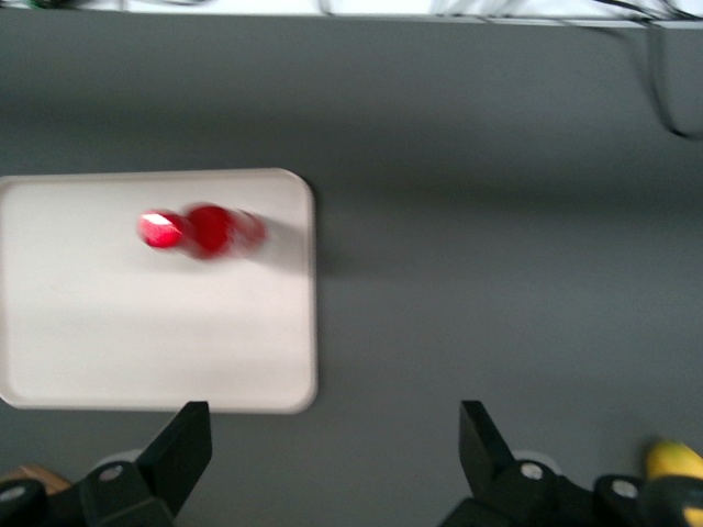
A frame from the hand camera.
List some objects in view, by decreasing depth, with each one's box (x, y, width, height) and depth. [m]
white tray: [0, 169, 316, 244], 0.483 m
yellow object: [646, 440, 57, 87], 0.432 m
red plastic object: [138, 204, 129, 55], 0.340 m

